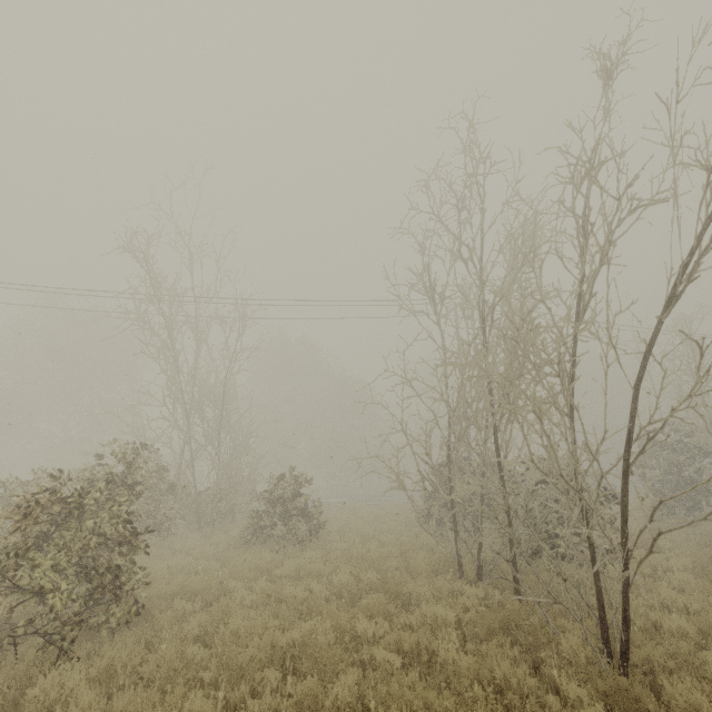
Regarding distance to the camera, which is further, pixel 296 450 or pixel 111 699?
pixel 296 450

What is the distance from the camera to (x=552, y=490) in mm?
7422

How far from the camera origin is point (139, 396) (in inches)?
1287

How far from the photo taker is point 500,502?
652 centimetres

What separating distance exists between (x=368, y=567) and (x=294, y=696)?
5.70 m

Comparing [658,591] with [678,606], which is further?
[658,591]

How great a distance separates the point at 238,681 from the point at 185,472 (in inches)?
480

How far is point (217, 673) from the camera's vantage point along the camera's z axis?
4934 millimetres

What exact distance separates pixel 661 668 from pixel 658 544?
24.4 feet

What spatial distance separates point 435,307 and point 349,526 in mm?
10515

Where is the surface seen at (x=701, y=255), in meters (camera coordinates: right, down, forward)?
(3.91, -1.14, 4.03)

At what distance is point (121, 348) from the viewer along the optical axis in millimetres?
34969

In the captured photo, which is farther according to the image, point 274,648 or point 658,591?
point 658,591

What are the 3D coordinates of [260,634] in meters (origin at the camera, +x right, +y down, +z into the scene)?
(-1.53, 4.47, 5.71)

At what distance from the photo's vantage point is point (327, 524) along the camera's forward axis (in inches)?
664

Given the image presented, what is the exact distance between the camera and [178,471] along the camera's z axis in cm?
1537

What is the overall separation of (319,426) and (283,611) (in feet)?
107

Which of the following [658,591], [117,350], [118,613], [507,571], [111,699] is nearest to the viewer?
[111,699]

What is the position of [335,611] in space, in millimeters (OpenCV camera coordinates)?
(-353, 4382, 6109)

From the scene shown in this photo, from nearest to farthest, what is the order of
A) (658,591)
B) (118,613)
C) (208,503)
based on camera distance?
(118,613) → (658,591) → (208,503)

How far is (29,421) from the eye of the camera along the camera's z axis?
2927 centimetres

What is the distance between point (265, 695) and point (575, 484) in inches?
210
